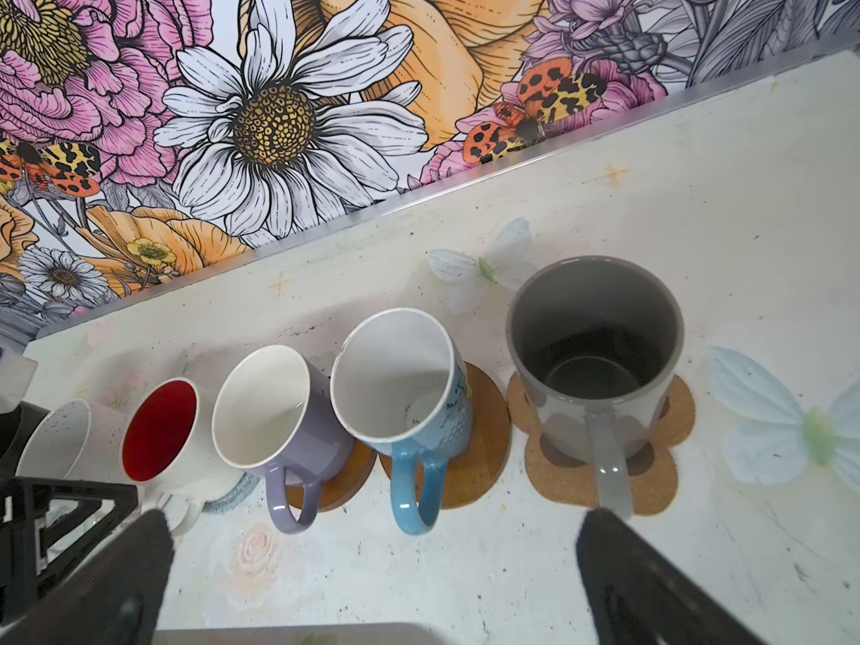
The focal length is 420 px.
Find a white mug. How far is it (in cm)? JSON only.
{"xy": [160, 431], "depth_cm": 38.5}
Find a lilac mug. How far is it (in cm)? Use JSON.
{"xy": [255, 431], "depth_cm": 34.2}
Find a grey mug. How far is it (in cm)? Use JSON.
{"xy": [595, 324], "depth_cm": 27.0}
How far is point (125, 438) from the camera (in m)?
0.37
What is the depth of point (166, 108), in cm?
44.2
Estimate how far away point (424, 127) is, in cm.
46.4
